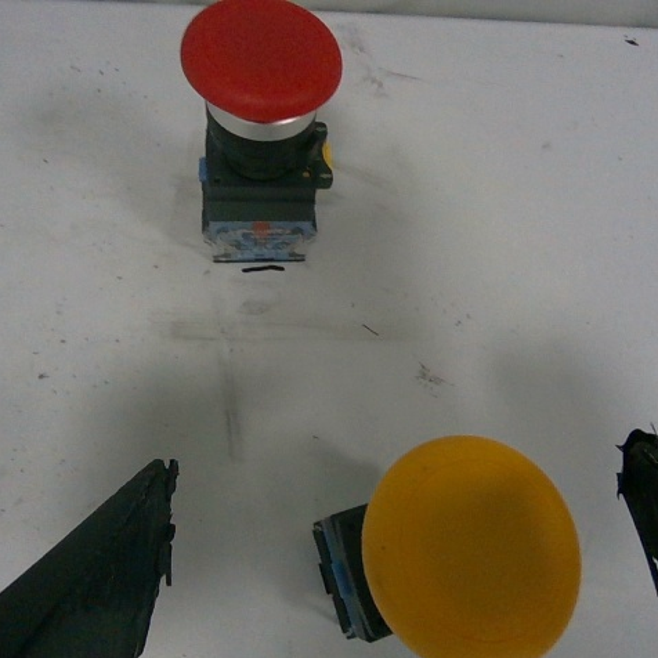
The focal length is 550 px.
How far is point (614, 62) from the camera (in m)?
0.26
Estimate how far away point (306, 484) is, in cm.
16.5
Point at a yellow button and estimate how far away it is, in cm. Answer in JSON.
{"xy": [469, 545], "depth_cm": 9.0}
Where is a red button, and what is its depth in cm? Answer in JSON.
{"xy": [259, 55], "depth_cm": 13.0}
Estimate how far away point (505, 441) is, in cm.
17.9
